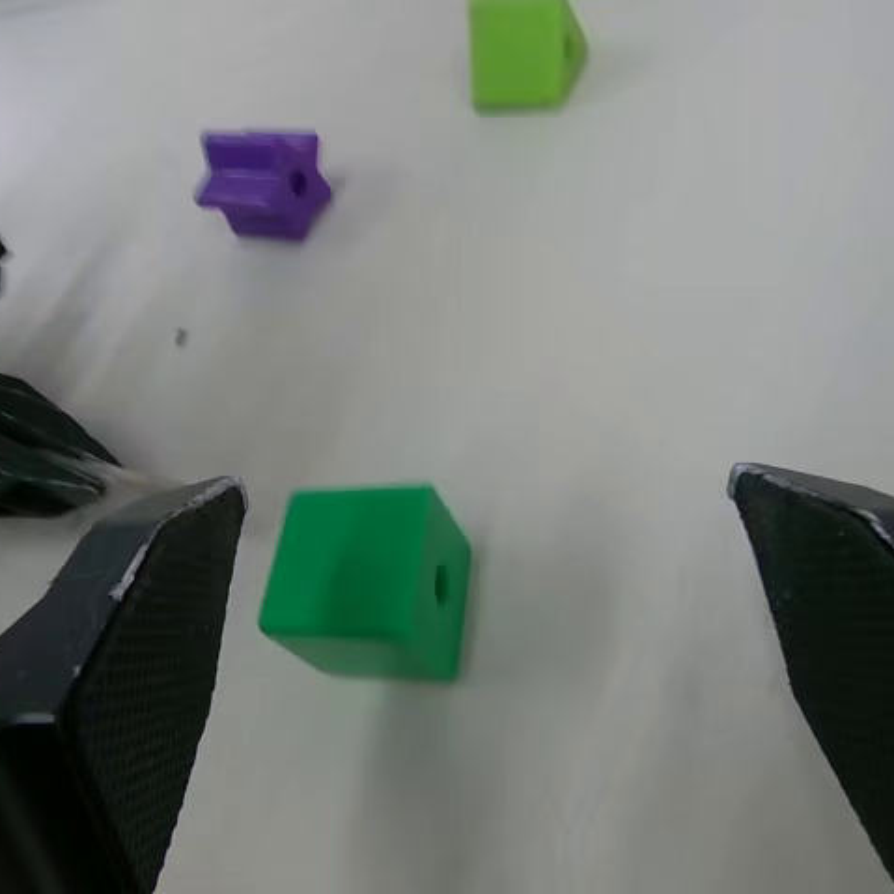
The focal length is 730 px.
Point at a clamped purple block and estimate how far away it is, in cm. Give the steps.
Position in the image: (267, 185)
Endpoints: (200, 186), (329, 186)
Span in the image = 329 - 200 = 129 px
Actual span ≈ 4.1 cm
Depth = focal length · actual span / span in the image = 730 · 4.1 / 129 = 23.2 cm
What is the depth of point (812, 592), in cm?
8.3
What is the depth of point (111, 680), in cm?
6.3
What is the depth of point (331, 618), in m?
0.124
